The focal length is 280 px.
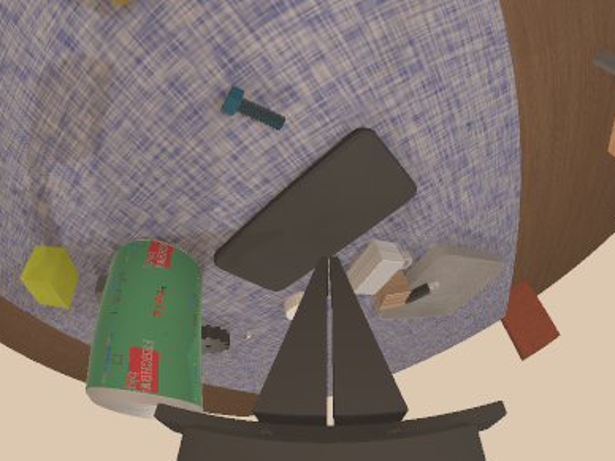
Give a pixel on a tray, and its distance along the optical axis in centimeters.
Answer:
[450,278], 29.1 centimeters

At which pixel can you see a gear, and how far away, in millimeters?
[214, 339], 269 millimeters

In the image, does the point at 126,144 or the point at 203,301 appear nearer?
the point at 126,144

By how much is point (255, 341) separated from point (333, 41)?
314mm

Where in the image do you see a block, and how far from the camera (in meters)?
[374, 266], 0.208 meters

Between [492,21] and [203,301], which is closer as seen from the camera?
[492,21]

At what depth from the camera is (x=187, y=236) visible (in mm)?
183

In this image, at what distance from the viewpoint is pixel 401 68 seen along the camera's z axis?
123 mm

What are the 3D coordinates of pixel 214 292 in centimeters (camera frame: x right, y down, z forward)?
(-8.1, 5.4, 23.3)

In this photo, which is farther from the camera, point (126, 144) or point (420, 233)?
point (420, 233)

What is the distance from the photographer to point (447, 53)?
0.384 feet

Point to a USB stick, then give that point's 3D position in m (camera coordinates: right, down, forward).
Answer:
(422, 290), at (0.122, 0.066, 0.280)

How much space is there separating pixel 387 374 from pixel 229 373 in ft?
1.320

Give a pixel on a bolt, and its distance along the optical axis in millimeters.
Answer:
(251, 110), 121 millimeters

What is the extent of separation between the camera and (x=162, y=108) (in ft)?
0.390

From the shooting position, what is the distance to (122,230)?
0.168 metres

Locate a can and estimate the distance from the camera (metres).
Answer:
[148, 331], 0.131 metres

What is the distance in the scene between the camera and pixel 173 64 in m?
0.105

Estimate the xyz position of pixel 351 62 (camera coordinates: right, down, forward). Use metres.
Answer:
(0.020, -0.082, 0.119)

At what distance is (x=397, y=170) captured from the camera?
0.161 m

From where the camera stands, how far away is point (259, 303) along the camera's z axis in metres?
0.257

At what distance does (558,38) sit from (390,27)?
142.7cm

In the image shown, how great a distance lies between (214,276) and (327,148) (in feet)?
0.447
